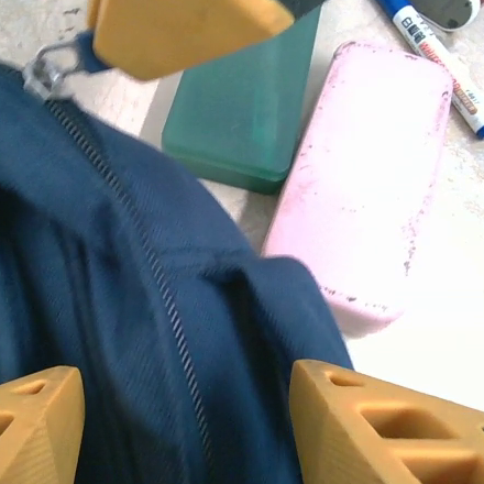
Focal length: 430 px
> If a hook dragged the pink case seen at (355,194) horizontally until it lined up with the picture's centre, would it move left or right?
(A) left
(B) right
A
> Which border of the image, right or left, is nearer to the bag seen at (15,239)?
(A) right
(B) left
B
